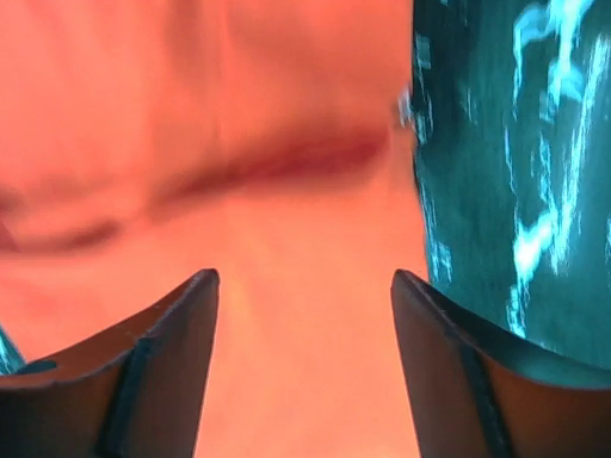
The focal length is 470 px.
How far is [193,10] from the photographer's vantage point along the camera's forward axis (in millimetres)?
161

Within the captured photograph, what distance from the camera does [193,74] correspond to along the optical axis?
6.75 inches

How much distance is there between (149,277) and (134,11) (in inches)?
4.46

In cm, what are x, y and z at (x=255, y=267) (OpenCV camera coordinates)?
(-2.1, 1.7, 20.3)

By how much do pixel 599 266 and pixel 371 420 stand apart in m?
0.13

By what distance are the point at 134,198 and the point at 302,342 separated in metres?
0.10

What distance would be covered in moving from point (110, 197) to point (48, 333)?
0.310ft

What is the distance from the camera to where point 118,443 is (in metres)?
0.07

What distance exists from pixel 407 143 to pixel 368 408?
13.2cm

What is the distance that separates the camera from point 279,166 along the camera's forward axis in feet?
0.61

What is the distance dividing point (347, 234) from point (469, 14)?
0.09 m

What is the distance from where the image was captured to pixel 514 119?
0.566 ft

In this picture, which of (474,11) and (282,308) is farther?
(282,308)

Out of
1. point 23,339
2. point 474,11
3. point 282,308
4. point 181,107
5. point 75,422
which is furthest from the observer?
point 23,339

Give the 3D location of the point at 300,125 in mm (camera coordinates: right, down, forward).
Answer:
(-2, -39, 177)

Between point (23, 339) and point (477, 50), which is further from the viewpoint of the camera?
point (23, 339)

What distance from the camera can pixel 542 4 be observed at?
6.01 inches

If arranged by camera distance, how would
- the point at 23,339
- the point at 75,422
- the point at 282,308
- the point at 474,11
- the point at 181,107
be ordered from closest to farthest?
1. the point at 75,422
2. the point at 474,11
3. the point at 181,107
4. the point at 282,308
5. the point at 23,339

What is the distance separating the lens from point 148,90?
176 mm

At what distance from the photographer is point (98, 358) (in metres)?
0.08

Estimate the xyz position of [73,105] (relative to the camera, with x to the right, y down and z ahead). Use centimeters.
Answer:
(-9.2, -4.9, 18.3)

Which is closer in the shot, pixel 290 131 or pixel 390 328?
pixel 290 131

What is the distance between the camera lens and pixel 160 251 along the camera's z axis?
0.681 feet
